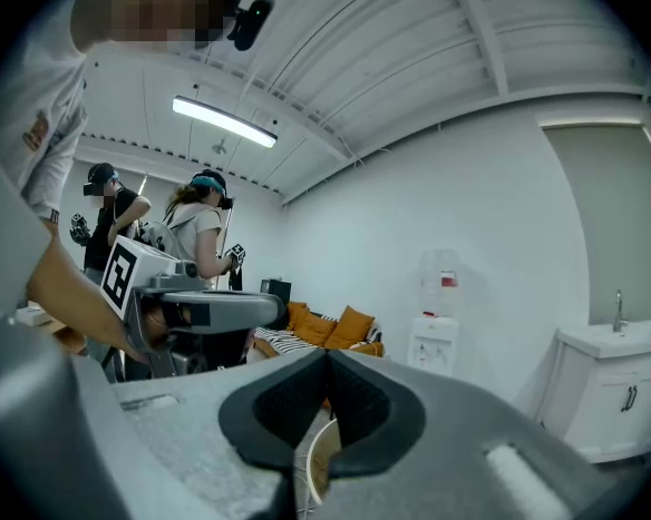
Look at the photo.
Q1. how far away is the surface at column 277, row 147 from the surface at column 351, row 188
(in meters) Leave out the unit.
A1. 1.282

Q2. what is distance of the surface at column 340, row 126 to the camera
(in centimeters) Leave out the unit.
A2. 178.0

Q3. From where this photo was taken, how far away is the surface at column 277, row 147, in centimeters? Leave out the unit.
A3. 219.4

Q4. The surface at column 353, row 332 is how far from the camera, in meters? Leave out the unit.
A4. 1.541

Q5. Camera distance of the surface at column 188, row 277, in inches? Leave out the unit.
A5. 6.0

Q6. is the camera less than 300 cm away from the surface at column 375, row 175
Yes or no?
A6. Yes.

